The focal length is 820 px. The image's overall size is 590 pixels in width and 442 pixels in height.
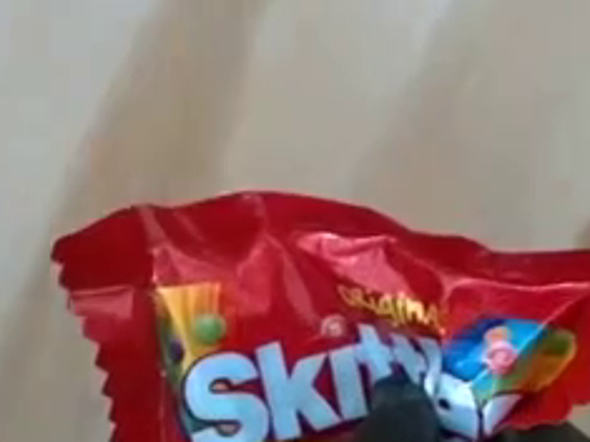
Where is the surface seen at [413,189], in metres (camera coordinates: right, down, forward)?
(0.022, -0.006, 0.149)

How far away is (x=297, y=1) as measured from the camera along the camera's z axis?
0.145m

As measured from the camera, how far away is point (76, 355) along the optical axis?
0.520 feet

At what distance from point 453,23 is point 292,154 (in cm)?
3.7

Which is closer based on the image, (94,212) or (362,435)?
(362,435)

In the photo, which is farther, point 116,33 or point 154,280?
point 116,33

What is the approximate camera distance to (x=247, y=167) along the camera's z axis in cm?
15.0

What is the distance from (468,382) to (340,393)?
16mm

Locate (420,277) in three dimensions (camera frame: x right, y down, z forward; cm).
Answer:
(1.5, 0.7, 9.8)

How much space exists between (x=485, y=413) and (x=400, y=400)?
0.037 feet

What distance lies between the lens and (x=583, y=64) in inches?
5.65

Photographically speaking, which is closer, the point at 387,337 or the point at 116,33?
the point at 387,337

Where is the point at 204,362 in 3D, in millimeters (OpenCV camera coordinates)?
(-11, 18, 103)

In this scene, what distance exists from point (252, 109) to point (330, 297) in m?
0.058

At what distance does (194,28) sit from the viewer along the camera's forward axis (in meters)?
0.147

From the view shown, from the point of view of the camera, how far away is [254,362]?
4.00 inches

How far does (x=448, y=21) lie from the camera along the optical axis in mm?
144

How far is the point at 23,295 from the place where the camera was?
6.19 inches

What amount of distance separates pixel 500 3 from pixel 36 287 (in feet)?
0.326

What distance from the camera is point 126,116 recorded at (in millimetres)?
150

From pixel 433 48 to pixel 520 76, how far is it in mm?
17
